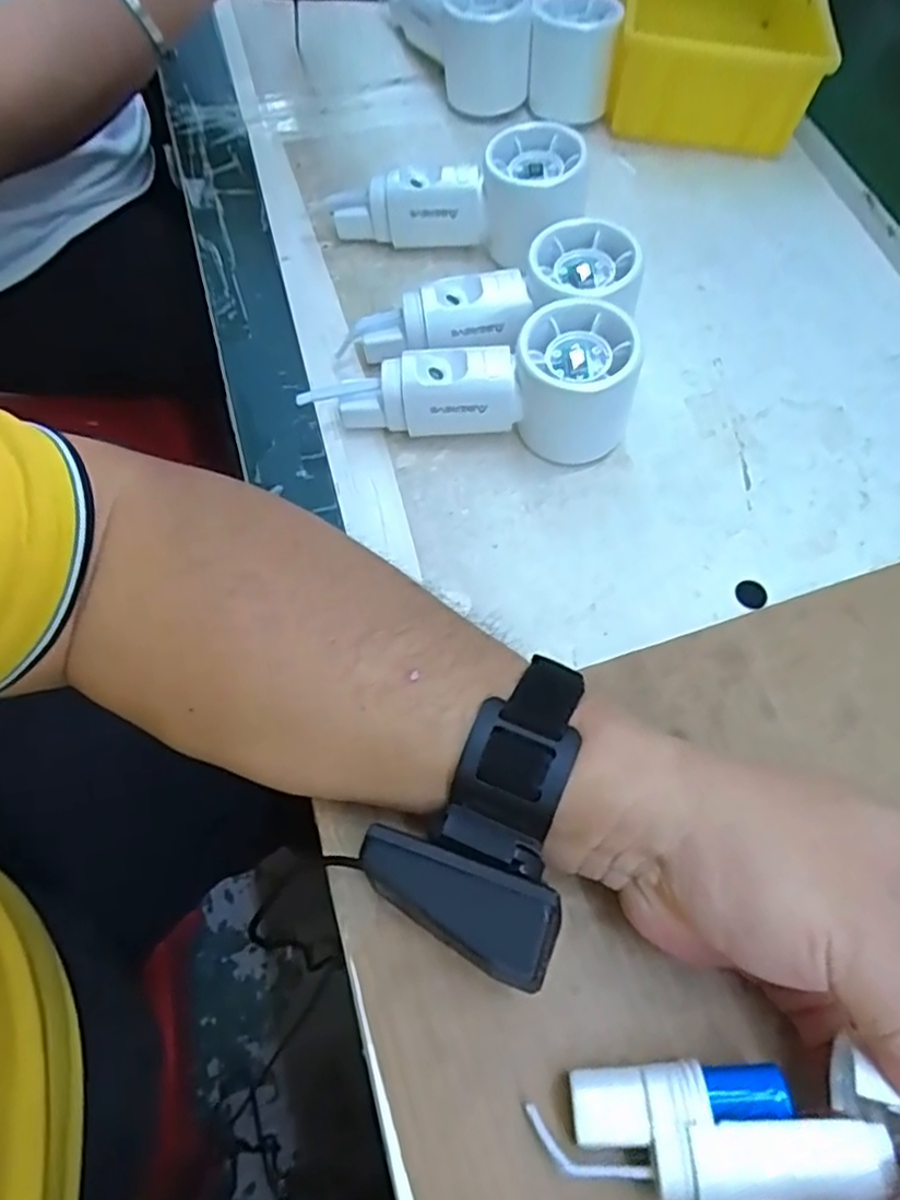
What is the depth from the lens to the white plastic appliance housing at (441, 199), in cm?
41.5
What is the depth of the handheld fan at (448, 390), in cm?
34.4
